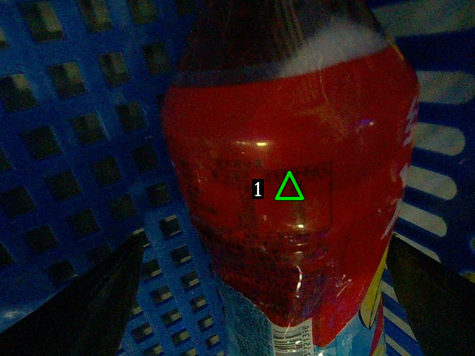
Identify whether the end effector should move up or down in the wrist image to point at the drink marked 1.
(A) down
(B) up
B
